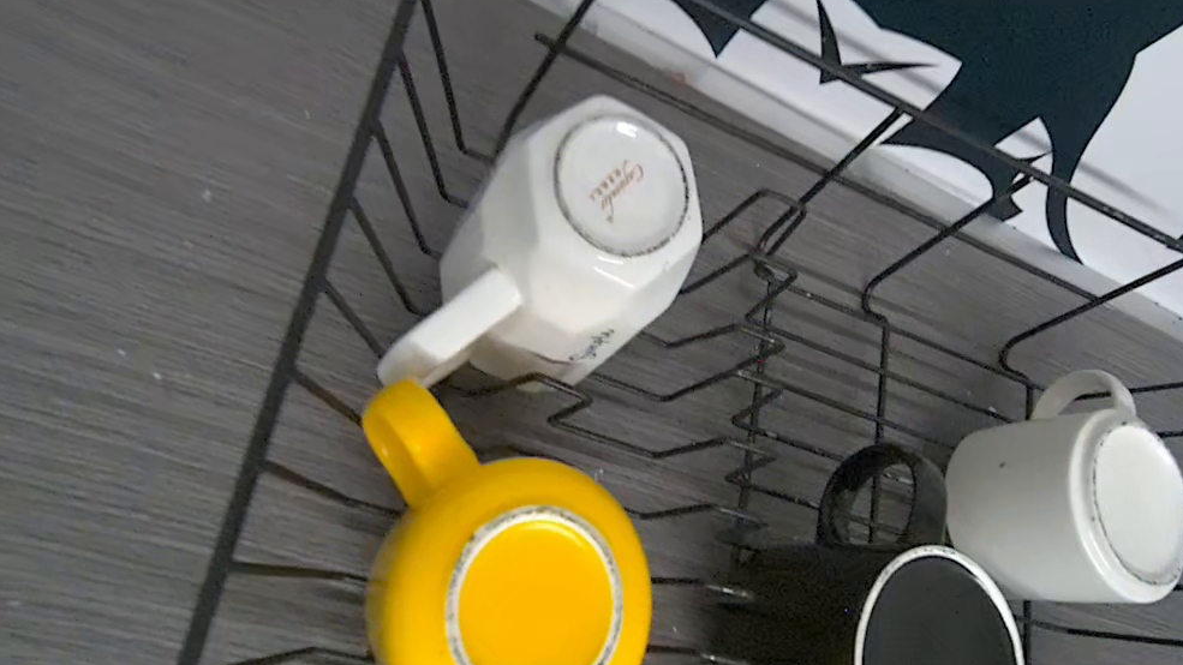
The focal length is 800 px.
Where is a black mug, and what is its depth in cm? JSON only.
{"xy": [866, 643], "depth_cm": 27.1}
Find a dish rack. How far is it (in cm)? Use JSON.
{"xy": [858, 323], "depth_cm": 46.5}
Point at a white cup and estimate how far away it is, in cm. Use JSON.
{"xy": [1065, 483], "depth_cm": 36.3}
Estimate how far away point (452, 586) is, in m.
0.22
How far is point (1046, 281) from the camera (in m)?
0.55
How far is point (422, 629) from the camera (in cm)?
21.6
